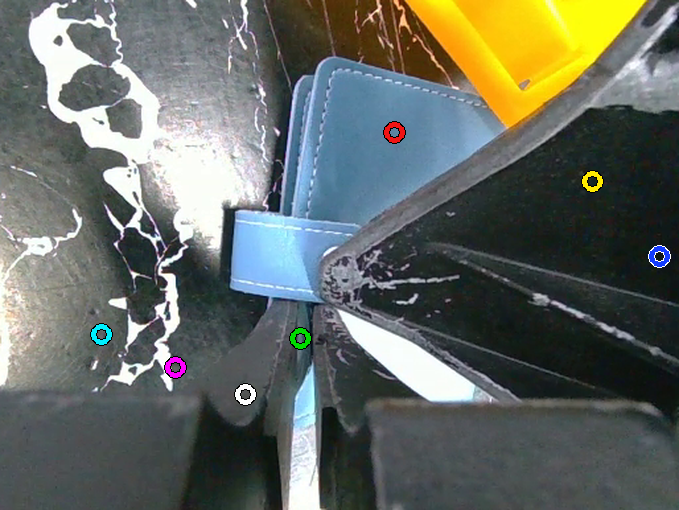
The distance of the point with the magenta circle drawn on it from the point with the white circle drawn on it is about 0.08m.
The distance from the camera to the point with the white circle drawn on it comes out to 0.08m.
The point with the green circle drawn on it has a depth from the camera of 0.14m.
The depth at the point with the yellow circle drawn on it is 0.08m.
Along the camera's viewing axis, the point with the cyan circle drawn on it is 0.14m out.
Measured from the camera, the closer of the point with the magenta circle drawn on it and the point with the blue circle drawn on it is the point with the blue circle drawn on it.
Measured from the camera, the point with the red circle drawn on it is 0.14m away.
